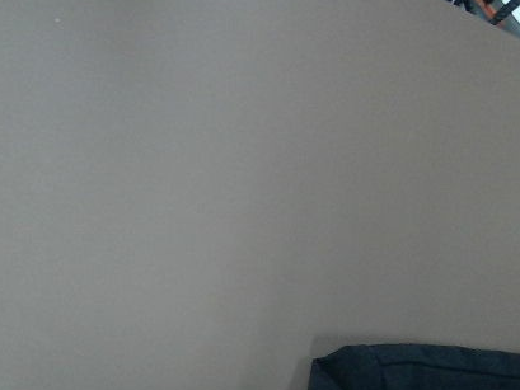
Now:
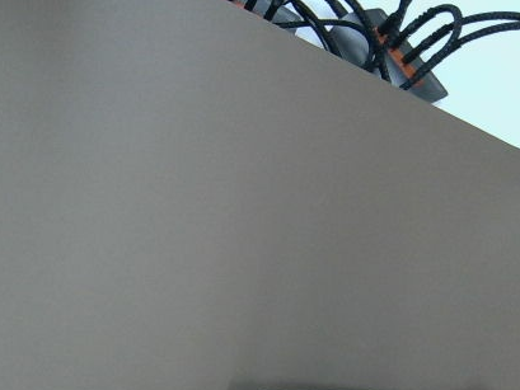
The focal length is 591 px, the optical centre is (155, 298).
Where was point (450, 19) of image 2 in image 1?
out of view
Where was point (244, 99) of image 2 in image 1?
[335, 36]
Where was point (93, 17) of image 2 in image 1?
out of view
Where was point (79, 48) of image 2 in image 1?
out of view
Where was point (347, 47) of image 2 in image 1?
out of view
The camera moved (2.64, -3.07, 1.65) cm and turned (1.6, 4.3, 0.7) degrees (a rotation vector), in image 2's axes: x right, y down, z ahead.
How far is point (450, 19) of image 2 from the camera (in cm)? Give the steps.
In image 1: out of view, so can't triangulate
Depth by eye ≈ 45.9 cm
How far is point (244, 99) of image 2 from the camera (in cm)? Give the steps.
In image 1: (335, 36)
Lens distortion: small
Corrected for the turn = (335, 36) rotated by (-1.6, -4.3, -0.7) degrees = (283, 58)
Parallax in y = 58 - 99 = -41 px
Pixels from centre = 58 - 298 = -240 px
Depth = (focal length · move down - pixels from centre · move ahead) / parallax = (591 · (-3.07) - (-240) · 1.65) / (-41) = (-1814.37 - (-396)) / (-41) = -1418.37 / (-41) = 34.6 cm
